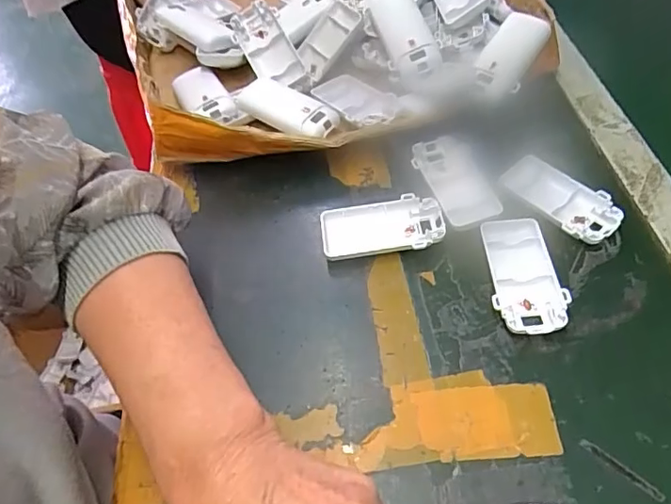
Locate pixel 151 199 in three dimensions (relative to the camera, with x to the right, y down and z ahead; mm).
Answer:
(-106, -31, 317)

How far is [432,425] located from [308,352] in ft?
0.316

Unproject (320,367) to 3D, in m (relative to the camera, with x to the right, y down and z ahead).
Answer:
(-0.009, 0.078, 0.363)

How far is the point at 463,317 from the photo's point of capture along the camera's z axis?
373 millimetres

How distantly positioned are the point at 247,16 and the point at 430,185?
25.4 cm

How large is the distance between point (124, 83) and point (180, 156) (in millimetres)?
681

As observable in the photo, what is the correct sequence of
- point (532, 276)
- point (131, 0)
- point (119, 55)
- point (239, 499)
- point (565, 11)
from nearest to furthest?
point (239, 499) < point (532, 276) < point (131, 0) < point (565, 11) < point (119, 55)

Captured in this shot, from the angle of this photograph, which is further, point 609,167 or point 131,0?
point 131,0

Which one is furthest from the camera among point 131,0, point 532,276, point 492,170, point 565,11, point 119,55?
point 119,55

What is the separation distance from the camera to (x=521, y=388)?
1.112 ft

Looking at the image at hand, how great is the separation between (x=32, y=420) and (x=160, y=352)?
60 mm

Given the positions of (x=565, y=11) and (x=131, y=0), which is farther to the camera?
(x=565, y=11)

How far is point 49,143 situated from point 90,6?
752 mm

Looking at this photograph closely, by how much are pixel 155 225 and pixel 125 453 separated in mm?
142

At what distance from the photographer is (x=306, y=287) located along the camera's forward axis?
0.397 meters

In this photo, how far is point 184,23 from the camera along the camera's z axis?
1.739ft

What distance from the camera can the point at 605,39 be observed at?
0.819 meters

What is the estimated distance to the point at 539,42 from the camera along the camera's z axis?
0.442 m

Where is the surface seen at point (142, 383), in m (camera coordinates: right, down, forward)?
(-0.092, 0.063, 0.266)

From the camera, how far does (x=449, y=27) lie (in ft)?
1.600

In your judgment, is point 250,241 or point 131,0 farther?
point 131,0

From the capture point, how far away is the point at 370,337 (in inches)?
14.61

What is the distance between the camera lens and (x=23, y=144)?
0.279m
